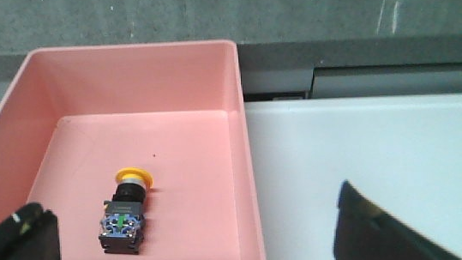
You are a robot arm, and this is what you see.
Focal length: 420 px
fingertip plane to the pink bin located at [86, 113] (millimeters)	411
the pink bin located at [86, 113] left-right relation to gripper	left
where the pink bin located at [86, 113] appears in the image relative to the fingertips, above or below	above
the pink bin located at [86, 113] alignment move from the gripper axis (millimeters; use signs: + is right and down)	[-134, 119]
